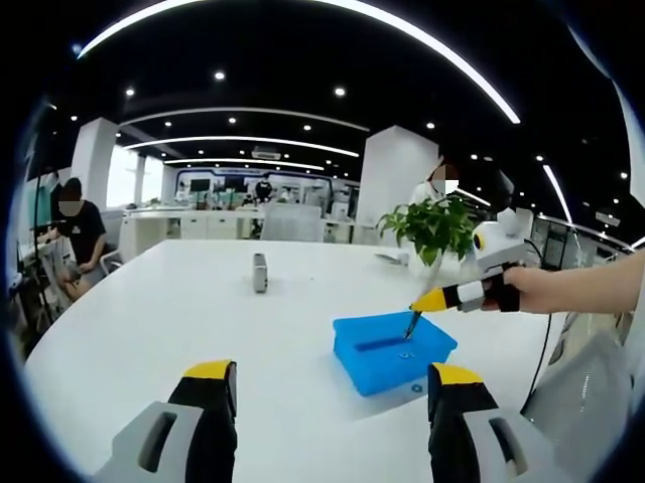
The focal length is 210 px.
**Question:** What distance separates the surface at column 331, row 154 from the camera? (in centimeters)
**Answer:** It's 473 cm away.

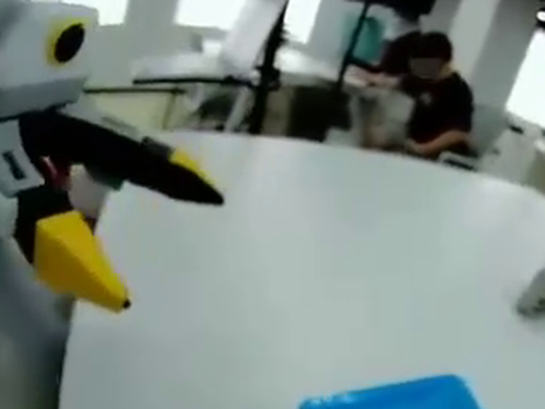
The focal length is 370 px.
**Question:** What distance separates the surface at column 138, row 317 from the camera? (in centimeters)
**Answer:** It's 28 cm away.

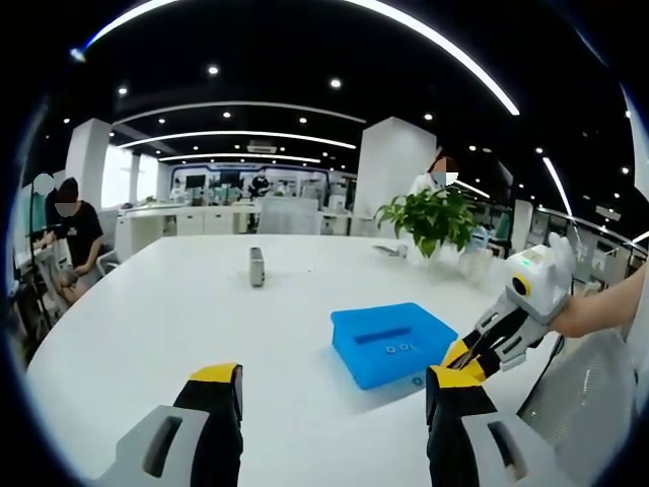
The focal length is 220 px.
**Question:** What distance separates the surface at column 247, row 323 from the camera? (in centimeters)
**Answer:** It's 34 cm away.

